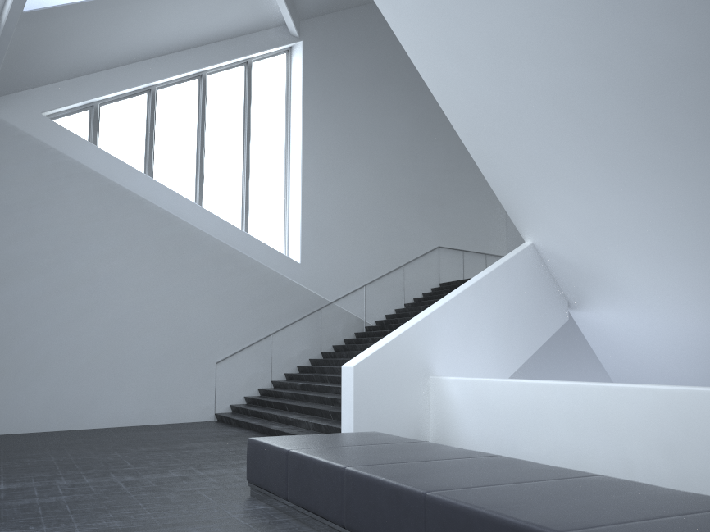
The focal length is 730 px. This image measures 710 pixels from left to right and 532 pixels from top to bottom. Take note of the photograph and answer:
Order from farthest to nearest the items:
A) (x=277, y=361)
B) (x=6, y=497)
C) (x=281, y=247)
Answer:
(x=281, y=247)
(x=277, y=361)
(x=6, y=497)

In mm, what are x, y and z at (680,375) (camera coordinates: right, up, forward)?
(6651, -2229, 14883)

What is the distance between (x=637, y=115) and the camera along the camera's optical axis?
9.31 metres

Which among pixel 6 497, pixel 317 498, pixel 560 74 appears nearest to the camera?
pixel 317 498

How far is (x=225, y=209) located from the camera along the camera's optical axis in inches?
690

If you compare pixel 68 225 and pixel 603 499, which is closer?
pixel 603 499

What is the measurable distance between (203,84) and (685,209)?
37.7 feet

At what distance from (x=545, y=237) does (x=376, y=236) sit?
665cm

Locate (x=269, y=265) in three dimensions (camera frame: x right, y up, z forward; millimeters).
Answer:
(-2061, 22, 17504)

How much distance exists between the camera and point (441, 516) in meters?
4.23

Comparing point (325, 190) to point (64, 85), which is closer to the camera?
point (64, 85)

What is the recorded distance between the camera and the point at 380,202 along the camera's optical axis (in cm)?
2024

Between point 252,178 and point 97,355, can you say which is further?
point 252,178

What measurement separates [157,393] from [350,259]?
6.34 metres

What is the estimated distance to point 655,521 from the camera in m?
3.62

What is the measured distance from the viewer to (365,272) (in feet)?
64.3

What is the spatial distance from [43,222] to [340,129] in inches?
328

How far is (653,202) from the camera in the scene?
10625 millimetres

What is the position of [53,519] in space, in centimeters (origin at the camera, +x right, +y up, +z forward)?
(-259, -218, 630)

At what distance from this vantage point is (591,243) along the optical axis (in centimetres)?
1299

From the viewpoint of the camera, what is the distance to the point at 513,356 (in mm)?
13769

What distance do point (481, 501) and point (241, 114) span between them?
15.3 m

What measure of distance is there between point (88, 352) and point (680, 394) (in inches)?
437
